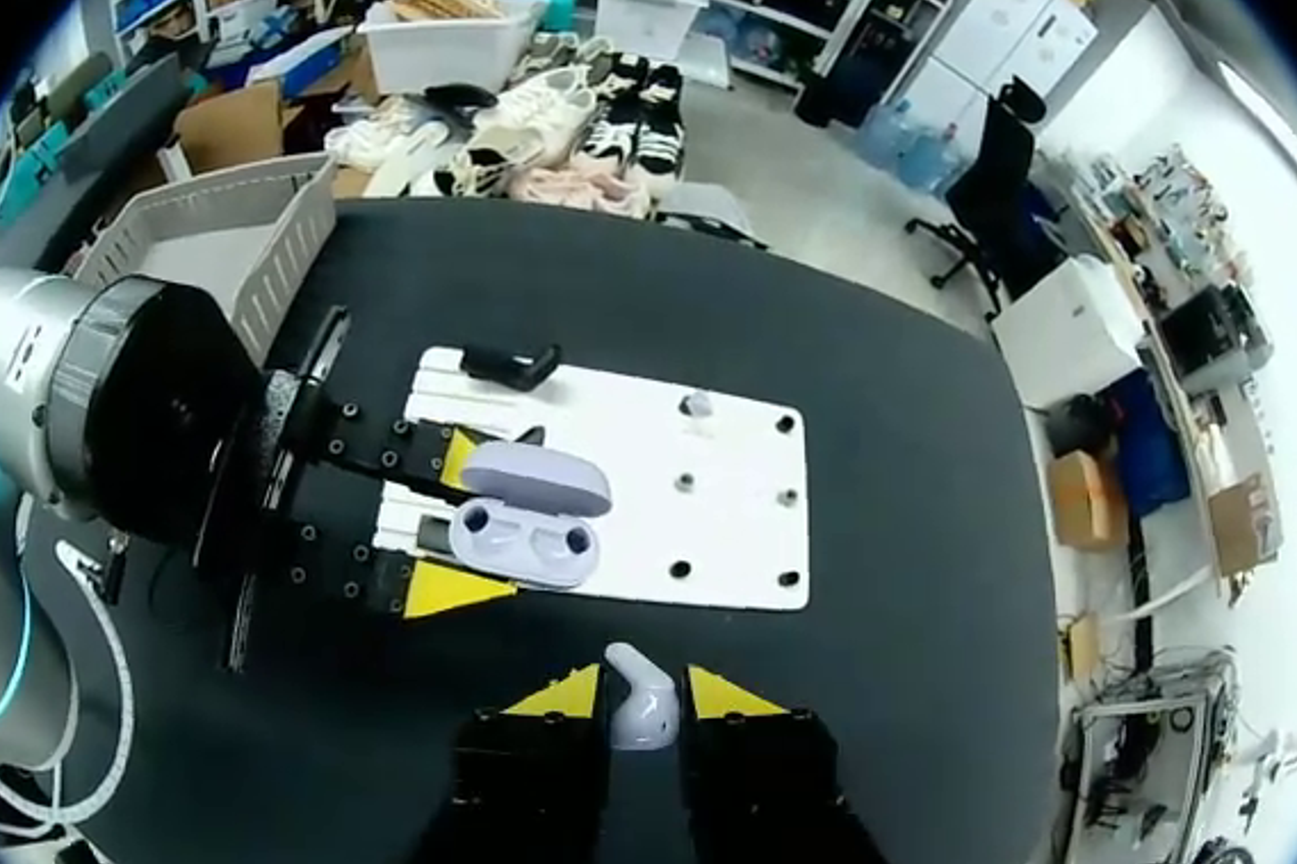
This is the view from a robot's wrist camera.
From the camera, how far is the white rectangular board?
That's 330 mm.
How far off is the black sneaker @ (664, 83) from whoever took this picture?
It's roughly 849 mm from the lens.
